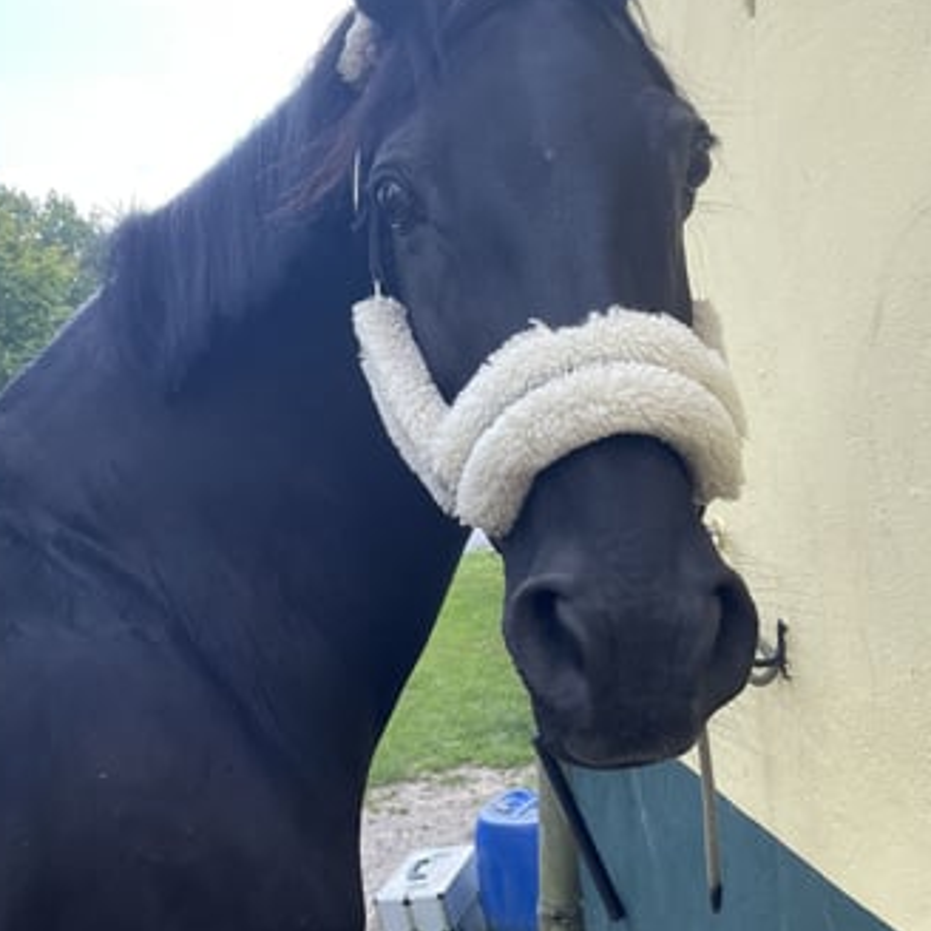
deeper object, the fleece-lined halter near x=549, y=393 vs the white plastic box near x=432, y=912 ... the white plastic box
range to the blue plastic canister near x=509, y=864 ... 12.2 ft
the spot at x=640, y=500 depth (from camera) ... 3.8 ft
viewer distance to the spot at x=288, y=503 ... 4.7 ft
the spot at x=225, y=543 z-depth ... 4.7 ft
the spot at x=177, y=640 observed depth ... 4.6 ft
the fleece-lined halter near x=549, y=393 to the white plastic box near x=432, y=912 straight line ... 8.5 ft
